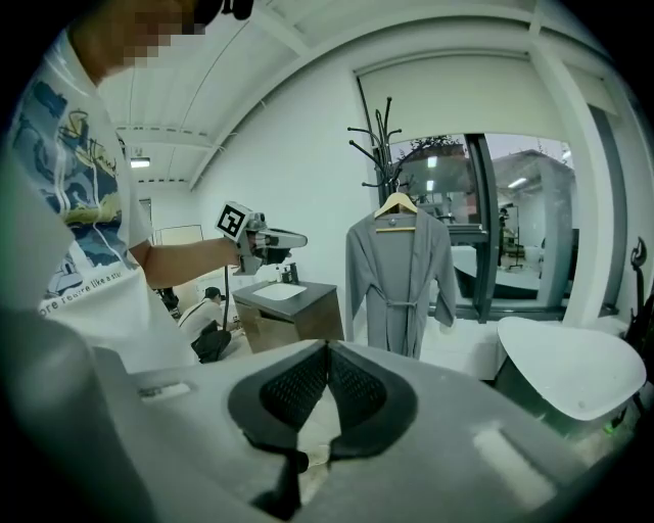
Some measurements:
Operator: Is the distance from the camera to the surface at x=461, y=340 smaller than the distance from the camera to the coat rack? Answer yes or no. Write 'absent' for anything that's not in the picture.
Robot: no
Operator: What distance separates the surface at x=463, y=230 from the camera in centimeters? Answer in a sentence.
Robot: The range from the camera to the surface at x=463, y=230 is 82.5 cm.
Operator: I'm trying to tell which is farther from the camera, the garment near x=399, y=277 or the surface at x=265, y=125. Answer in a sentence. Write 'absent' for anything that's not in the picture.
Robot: Of the garment near x=399, y=277 and the surface at x=265, y=125, the more distant from the viewpoint is the surface at x=265, y=125.
